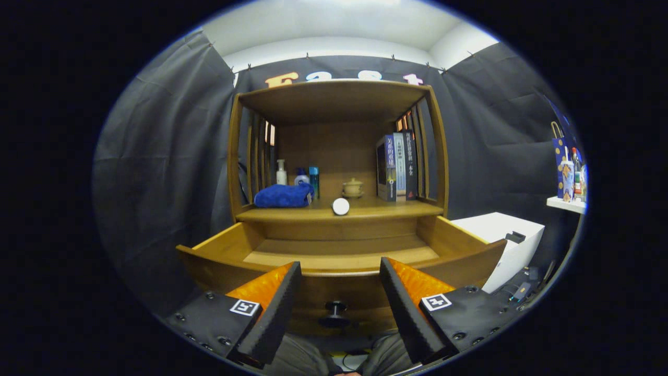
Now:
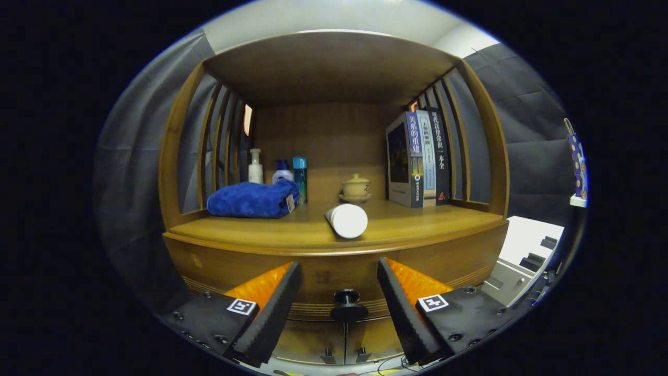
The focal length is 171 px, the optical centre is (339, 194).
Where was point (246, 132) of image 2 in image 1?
[272, 145]
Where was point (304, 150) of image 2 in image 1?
[316, 159]
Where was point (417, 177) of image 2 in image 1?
[391, 182]
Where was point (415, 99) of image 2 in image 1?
[400, 117]
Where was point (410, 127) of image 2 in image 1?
[387, 147]
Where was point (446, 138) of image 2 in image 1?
[415, 152]
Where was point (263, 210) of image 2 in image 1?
[295, 202]
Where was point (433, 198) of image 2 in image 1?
[403, 196]
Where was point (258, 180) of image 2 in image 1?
[283, 182]
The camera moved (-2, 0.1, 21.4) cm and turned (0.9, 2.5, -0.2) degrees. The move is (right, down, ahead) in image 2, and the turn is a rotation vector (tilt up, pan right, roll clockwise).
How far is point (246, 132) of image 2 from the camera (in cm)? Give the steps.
In image 1: (272, 145)
Lens distortion: too large to triangulate
Depth ≈ 47.8 cm
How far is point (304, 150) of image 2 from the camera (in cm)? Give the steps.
In image 1: (316, 159)
Lens distortion: too large to triangulate
Depth ≈ 54.9 cm
